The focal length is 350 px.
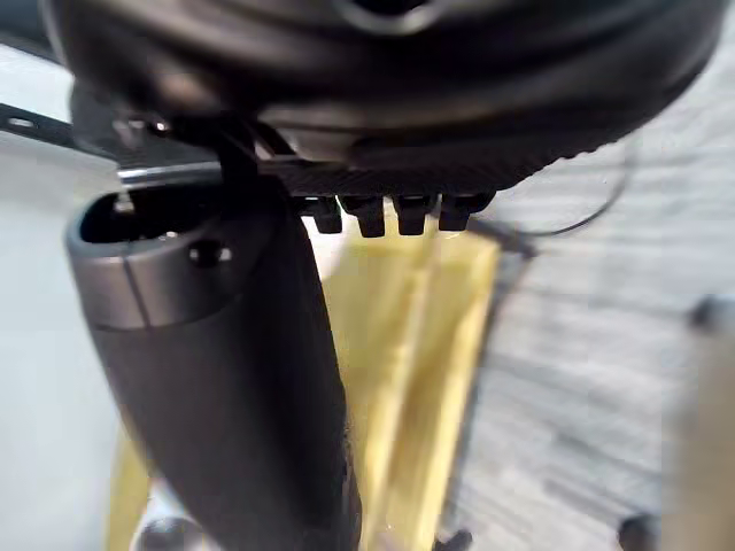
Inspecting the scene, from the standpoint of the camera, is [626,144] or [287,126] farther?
[626,144]

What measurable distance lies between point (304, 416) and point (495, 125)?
0.058 metres

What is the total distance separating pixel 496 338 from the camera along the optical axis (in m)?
0.657

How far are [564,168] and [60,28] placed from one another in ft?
2.274

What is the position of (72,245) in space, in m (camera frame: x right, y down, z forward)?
(-0.041, -0.005, 0.047)

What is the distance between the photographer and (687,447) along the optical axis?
1.500 feet

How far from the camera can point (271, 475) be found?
0.061 m

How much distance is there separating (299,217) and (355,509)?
0.234ft

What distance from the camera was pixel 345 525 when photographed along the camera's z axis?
2.90 inches

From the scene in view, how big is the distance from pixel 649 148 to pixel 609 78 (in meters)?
0.637

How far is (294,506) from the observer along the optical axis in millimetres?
65

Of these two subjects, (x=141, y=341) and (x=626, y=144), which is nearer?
(x=141, y=341)

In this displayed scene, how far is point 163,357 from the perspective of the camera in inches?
1.91

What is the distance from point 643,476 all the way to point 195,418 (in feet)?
2.141

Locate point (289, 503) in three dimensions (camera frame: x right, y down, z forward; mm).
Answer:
(-16, 41, 65)

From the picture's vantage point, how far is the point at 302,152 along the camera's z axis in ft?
0.187

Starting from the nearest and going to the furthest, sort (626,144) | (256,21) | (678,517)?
(256,21) → (678,517) → (626,144)

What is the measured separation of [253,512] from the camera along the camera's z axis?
6.2 centimetres

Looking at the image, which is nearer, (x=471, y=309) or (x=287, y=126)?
(x=287, y=126)

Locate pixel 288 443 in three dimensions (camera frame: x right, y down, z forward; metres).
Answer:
(-0.015, 0.029, 0.061)

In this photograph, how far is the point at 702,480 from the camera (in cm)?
44.0

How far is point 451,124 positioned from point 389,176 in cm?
1.6

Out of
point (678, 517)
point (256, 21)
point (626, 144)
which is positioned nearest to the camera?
point (256, 21)
